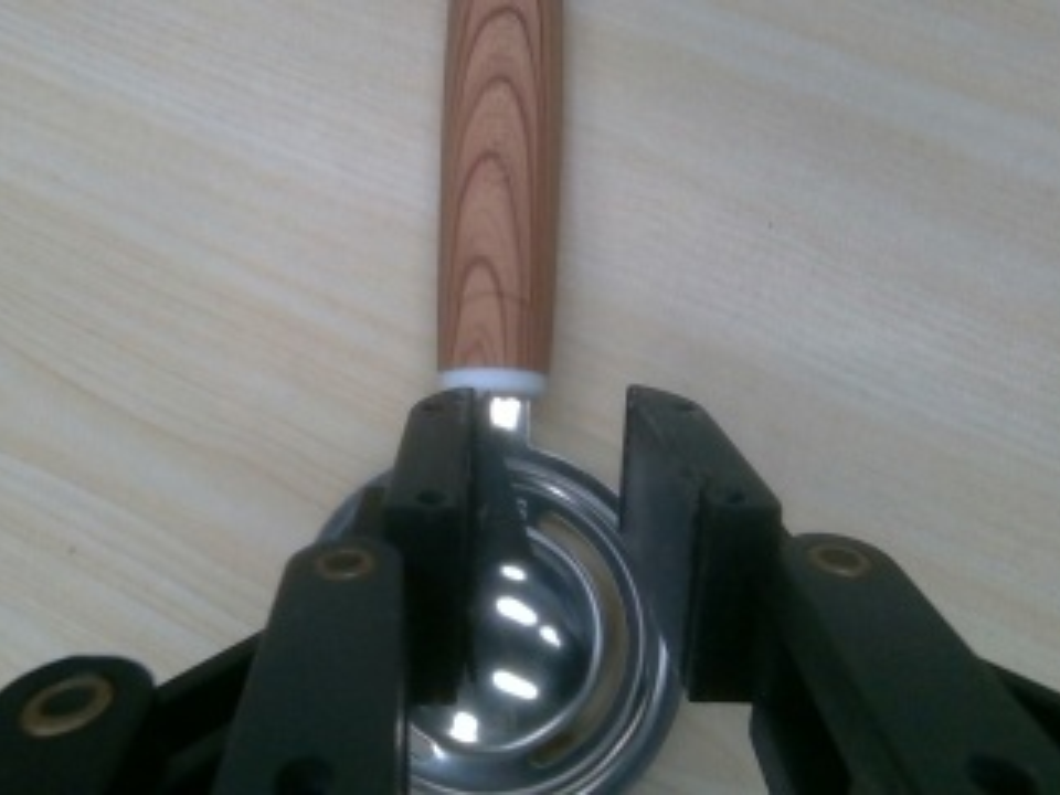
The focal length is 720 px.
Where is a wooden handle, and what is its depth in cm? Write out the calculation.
Position in the image: (498, 74)
Edge pixels: (441, 184), (557, 187)
Apparent size = √((557 - 441)² + (187 - 184)²) = 116 px
Actual size ≈ 2.4 cm
Distance from the camera = focal length × actual size / apparent size = 720 × 2.4 / 116 = 14.9 cm
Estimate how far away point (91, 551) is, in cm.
17.2
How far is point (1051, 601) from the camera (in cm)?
13.7
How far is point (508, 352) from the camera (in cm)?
14.1
